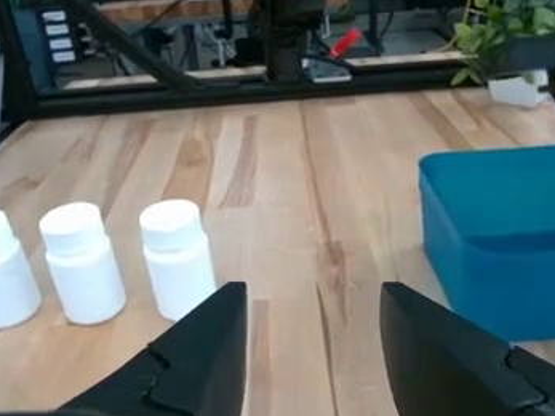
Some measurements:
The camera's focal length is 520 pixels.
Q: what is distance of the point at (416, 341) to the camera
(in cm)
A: 8.3cm.
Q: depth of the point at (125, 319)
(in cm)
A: 34.3cm.
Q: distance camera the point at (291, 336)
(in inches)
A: 12.5in.
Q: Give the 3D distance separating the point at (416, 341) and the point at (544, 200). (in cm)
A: 34.9cm.
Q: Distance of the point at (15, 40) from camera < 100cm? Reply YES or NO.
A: YES.
